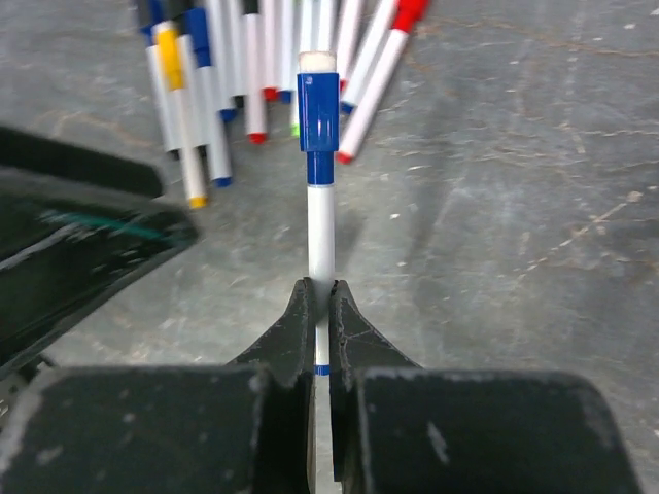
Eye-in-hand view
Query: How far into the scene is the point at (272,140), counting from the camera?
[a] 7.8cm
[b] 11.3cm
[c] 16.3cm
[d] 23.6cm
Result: d
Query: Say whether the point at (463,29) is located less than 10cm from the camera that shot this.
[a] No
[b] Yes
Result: a
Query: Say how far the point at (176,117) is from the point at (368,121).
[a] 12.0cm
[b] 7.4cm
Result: a
